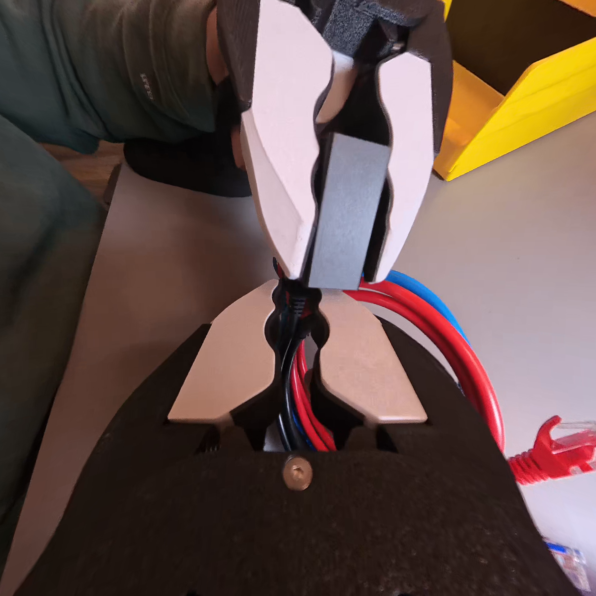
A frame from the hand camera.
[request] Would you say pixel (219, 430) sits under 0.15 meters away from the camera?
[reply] yes
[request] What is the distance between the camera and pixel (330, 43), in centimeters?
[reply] Its depth is about 10 centimeters.
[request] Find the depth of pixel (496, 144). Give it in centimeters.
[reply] That's 22 centimeters.
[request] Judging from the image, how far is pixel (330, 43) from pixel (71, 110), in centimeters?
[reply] Just about 28 centimeters.
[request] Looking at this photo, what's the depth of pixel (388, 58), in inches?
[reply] Pixel (388, 58) sits about 4 inches away.
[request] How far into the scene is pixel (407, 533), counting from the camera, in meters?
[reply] 0.04 meters, roughly.
